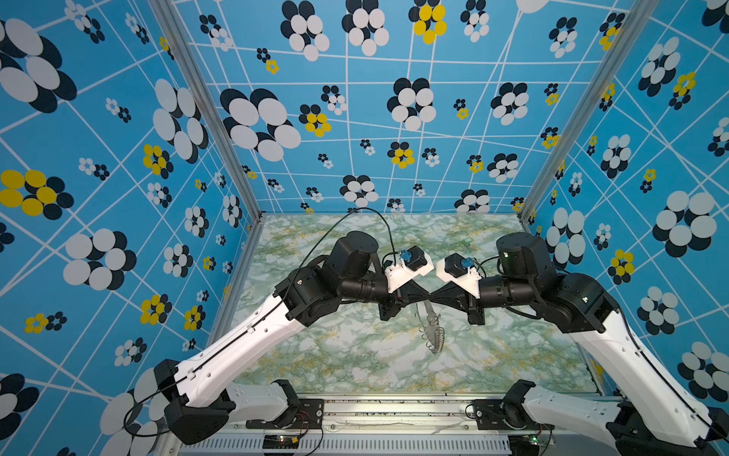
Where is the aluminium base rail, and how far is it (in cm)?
(416, 427), 73.4 cm
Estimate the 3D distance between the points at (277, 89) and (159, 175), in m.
0.419
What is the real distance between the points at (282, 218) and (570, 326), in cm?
108.2
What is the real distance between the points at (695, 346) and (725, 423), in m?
0.325
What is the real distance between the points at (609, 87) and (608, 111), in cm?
6.6
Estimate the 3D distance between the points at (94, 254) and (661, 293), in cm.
125.5
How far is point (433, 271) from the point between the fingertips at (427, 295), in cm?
10.4
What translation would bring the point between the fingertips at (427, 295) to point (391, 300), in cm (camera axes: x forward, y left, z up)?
-7.3, 7.9, 0.7
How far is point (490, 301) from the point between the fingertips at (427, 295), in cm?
12.2
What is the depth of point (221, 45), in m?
0.772
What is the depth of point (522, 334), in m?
0.888
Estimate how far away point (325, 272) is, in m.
0.471
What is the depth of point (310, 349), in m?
0.862
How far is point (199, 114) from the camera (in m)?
0.870
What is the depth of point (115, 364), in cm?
60.0
